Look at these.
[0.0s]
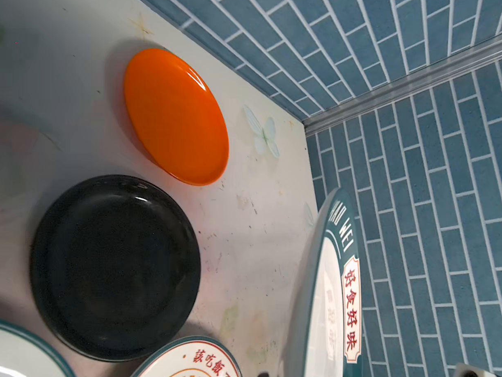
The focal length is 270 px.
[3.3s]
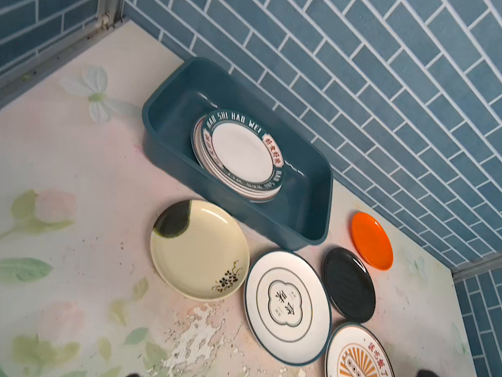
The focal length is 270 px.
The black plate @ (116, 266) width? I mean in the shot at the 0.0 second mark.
145 mm
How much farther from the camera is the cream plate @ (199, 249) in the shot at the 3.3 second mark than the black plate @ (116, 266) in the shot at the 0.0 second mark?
176 mm
